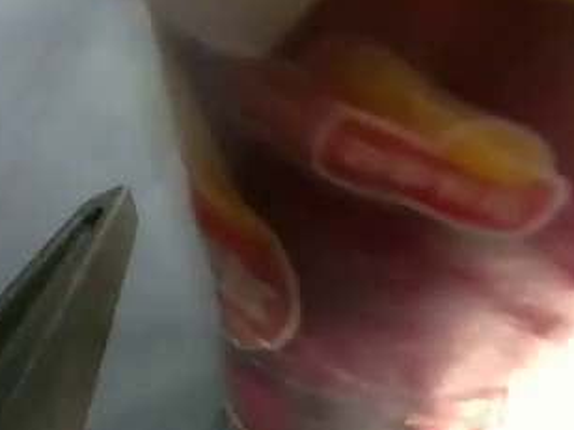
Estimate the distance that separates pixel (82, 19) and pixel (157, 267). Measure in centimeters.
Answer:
about 15.4 centimeters
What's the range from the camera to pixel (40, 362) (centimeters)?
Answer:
about 8.5 centimeters
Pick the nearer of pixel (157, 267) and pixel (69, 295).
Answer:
pixel (69, 295)
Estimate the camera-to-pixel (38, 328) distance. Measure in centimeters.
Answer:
about 8.9 centimeters
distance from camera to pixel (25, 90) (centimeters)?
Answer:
about 29.0 centimeters
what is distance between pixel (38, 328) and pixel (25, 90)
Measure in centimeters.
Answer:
about 23.0 centimeters
